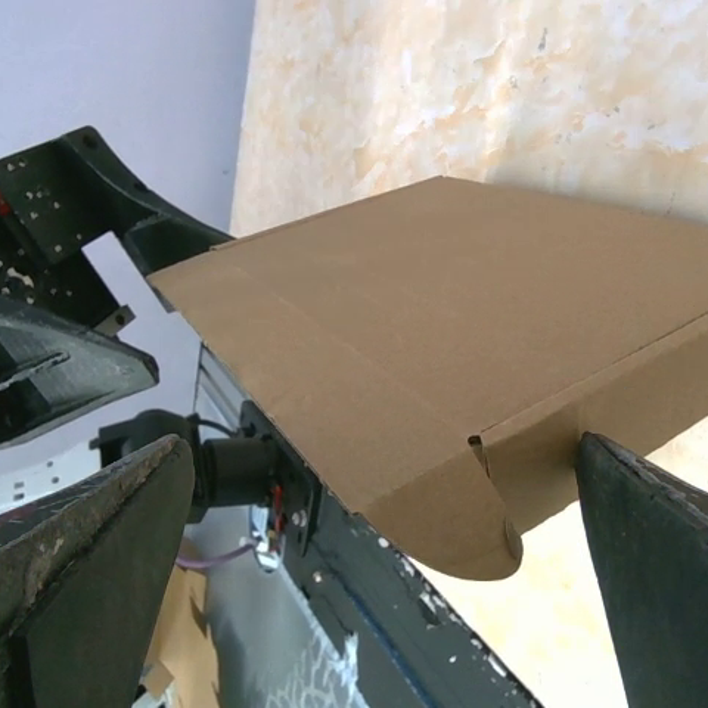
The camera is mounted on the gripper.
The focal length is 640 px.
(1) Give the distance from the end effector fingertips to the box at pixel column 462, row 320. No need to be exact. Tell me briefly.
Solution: Straight-line range from the fingertips to the box at pixel column 462, row 320: 5 cm.
